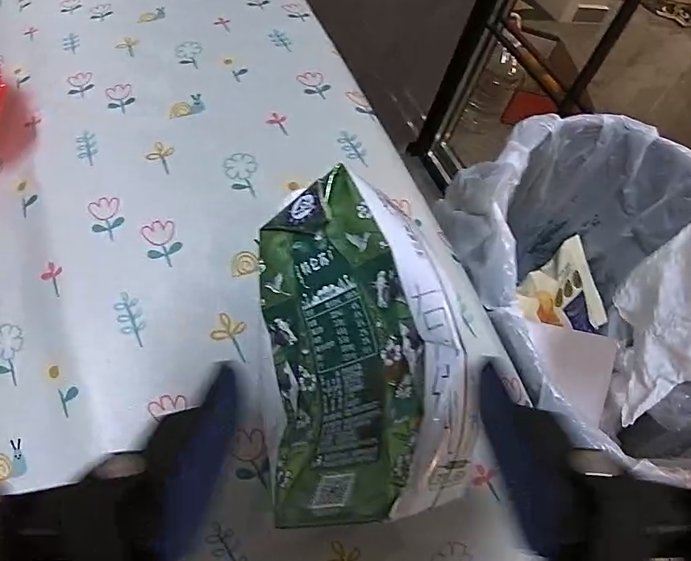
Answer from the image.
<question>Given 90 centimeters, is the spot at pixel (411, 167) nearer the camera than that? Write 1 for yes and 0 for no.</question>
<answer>0</answer>
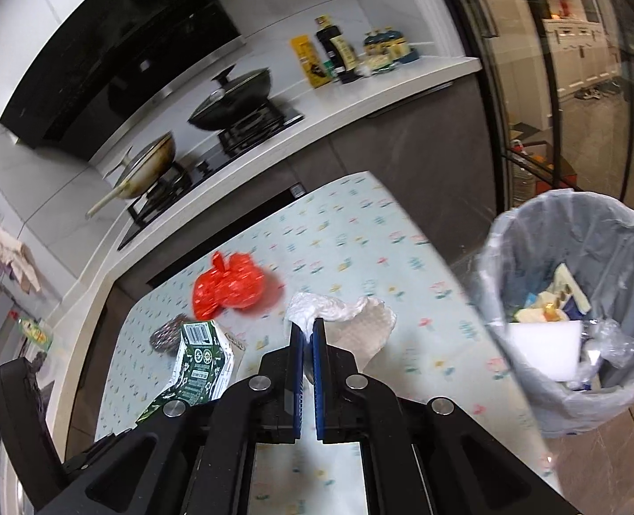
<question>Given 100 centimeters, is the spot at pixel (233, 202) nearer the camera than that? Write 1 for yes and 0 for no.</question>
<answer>1</answer>
